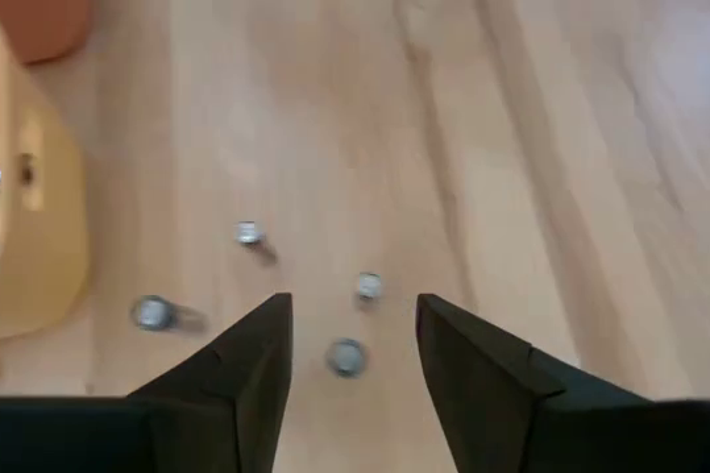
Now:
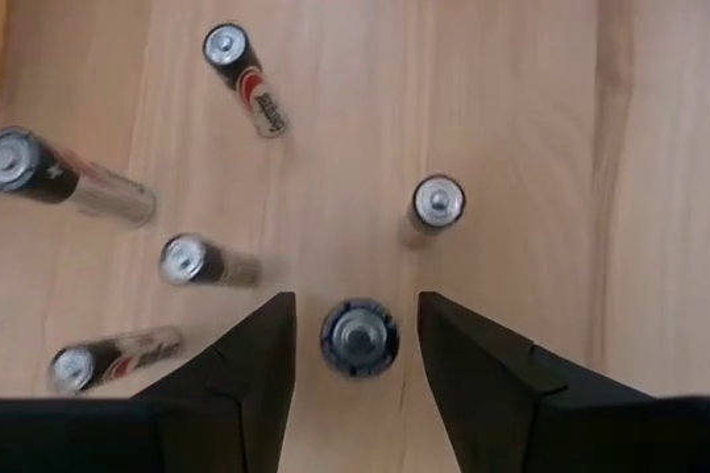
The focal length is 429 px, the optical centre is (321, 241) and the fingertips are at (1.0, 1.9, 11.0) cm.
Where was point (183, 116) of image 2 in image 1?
[213, 266]
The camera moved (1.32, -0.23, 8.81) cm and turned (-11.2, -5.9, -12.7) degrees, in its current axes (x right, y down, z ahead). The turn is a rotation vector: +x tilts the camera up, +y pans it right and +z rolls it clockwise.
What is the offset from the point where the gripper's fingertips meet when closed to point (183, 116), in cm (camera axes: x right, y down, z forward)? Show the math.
Match in image 1: (213, 266)
Lens distortion: small
With the camera's turn undone = (213, 266) rotated by (11.2, 5.9, 12.7) degrees = (264, 163)
Shift in x = 264 - 183 = 81 px
Pixels from centre = 264 - 321 = -57 px
Depth = (focal length * move right - pixels from centre * move ahead) / shift = (429 * 1.32 - (-57) * 8.81) / 81 = (566.28 - (-502.17)) / 81 = 1068.45 / 81 = 13.2 cm
Right of the camera = (x - centre x) * depth / focal length = (183 - 321) * 13.2 / 429 = -4.2 cm
Down from the camera = (y - centre y) * depth / focal length = (116 - 241) * 13.2 / 429 = -3.8 cm
From the fingertips = (right, down, depth) - fingertips = (-4.2, -3.8, 13.2) - (1.0, 1.9, 11.0) = (-5.2, -5.7, 2.2) cm
Between the fingers? no
